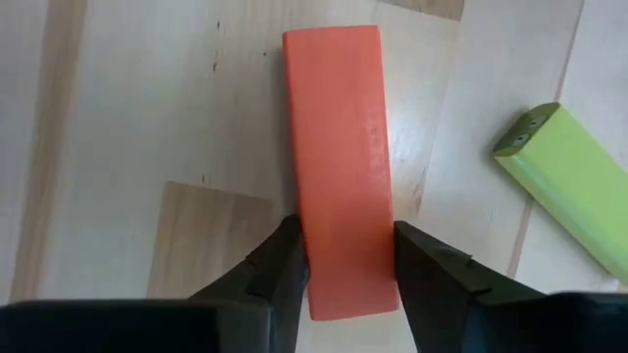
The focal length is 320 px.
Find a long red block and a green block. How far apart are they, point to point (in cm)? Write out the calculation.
Long red block: at (338, 158), depth ≈ 9.3 cm
Green block: at (574, 182), depth ≈ 10.3 cm
Offset across the image ≈ 7.8 cm
Depth offset = 10.3 - 9.3 = 1.0 cm
Total distance = √(offset across the image² + depth offset²) = √(7.8² + 1.0²) = 7.9 cm
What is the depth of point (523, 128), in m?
0.108
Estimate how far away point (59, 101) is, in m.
0.102
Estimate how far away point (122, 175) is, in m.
0.105
